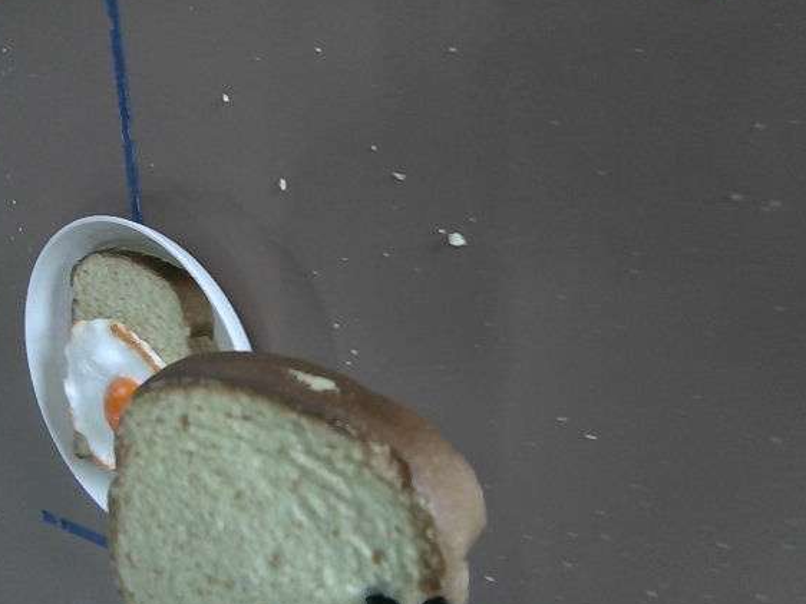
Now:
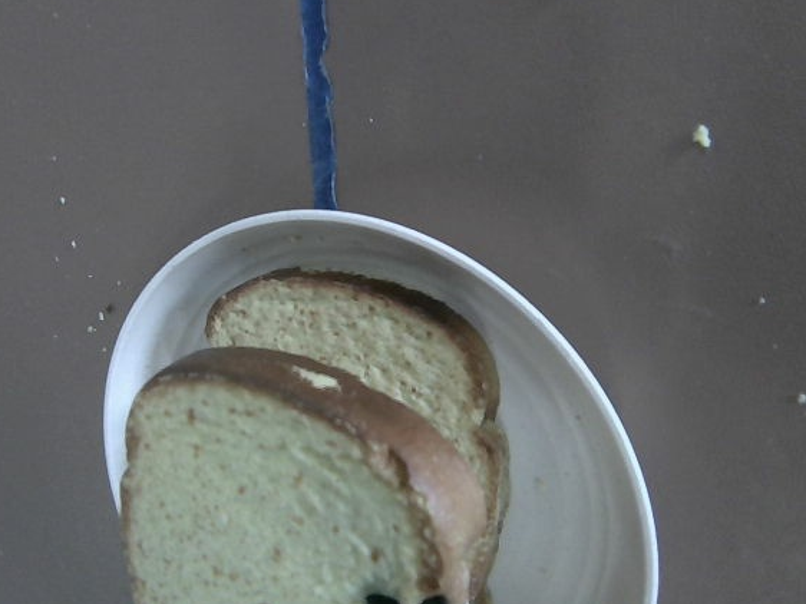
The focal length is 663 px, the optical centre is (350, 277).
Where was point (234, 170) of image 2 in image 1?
[94, 189]
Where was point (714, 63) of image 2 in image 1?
[285, 147]
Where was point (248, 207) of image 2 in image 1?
[102, 211]
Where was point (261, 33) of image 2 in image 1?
[102, 113]
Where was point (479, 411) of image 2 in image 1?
[187, 328]
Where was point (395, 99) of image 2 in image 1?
[161, 155]
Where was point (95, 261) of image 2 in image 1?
[31, 240]
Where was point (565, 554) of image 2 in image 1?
hidden
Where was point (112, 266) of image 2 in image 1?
[40, 243]
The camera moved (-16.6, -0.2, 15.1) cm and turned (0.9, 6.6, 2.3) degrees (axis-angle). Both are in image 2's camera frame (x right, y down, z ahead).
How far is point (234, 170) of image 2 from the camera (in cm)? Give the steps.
Match in image 1: (94, 189)
Lens distortion: small
With the camera's turn undone = (94, 189) rotated by (-0.9, -6.6, -2.3) degrees = (-1, 208)
Disparity in x = -1 − 234 = -235 px
Pixels from centre = -1 − 350 = -351 px
Depth = (focal length × move right − pixels from centre × move ahead) ÷ disparity = (663 × (-16.6) − (-351) × 15.1) ÷ (-235) = (-11005.8 − (-5300.1)) ÷ (-235) = -5705.7 ÷ (-235) = 24.3 cm
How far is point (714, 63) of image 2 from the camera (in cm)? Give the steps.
Match in image 1: (285, 147)
Lens distortion: small
With the camera's turn undone = (285, 147) rotated by (-0.9, -6.6, -2.3) degrees = (202, 160)
Disparity in x = 202 − 714 = -512 px
Pixels from centre = 202 − 350 = -148 px
Depth = (focal length × move right − pixels from centre × move ahead) ÷ disparity = (663 × (-16.6) − (-148) × 15.1) ÷ (-512) = (-11005.8 − (-2234.8)) ÷ (-512) = -8771 ÷ (-512) = 17.1 cm
